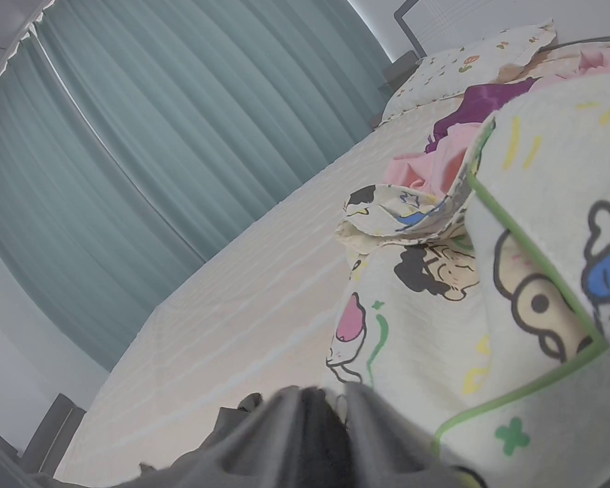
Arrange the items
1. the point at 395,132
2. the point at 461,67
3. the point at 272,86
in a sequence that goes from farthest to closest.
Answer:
the point at 272,86, the point at 395,132, the point at 461,67

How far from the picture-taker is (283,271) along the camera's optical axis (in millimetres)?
365

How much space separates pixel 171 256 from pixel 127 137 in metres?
0.79

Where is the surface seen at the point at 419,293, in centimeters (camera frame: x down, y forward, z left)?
(2.6, 11.7, -6.1)

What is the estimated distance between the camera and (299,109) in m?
1.29

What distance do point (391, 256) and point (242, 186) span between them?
53.60 inches

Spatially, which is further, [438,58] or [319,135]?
[319,135]

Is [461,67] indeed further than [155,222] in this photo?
No

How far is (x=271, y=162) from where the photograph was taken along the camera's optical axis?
1.35 m

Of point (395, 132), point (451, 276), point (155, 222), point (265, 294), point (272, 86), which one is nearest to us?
point (451, 276)

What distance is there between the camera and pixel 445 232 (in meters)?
0.10

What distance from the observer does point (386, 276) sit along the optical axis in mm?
123

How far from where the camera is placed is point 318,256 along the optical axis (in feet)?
1.07

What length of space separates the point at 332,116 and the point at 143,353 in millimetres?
1458

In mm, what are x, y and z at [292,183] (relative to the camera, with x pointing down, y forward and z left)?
(-360, 1397, 73)

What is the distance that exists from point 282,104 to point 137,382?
1.42m

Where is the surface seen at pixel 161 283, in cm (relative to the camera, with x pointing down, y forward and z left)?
(25.8, 149.8, 99.7)

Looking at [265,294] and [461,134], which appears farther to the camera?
[265,294]

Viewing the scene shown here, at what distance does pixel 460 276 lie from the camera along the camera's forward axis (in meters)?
0.10

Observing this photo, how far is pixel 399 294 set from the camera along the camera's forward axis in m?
0.12

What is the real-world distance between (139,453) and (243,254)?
547mm

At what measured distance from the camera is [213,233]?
1423 millimetres

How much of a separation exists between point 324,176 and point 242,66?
3.069 feet
